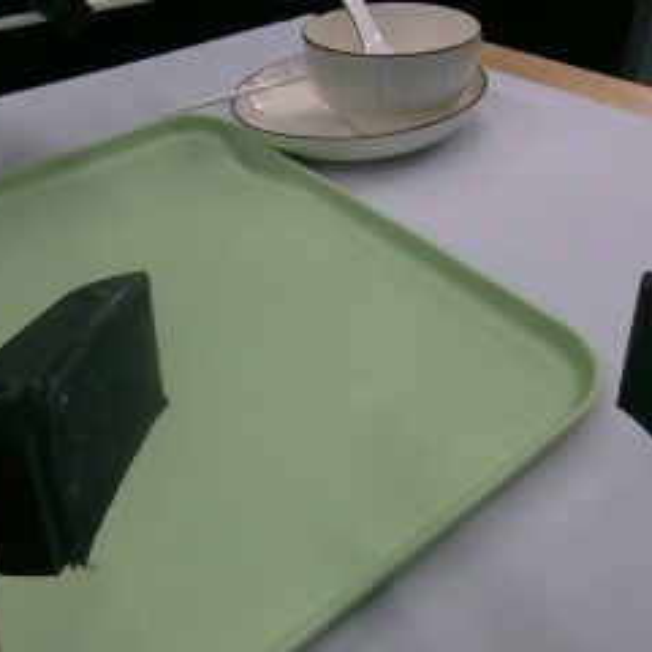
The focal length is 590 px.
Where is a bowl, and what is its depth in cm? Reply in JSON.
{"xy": [406, 85], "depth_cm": 36.5}
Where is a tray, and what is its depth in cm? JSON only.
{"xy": [376, 384], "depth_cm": 24.2}
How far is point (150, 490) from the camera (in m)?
0.212
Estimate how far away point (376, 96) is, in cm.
37.4
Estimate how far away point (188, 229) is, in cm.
34.6
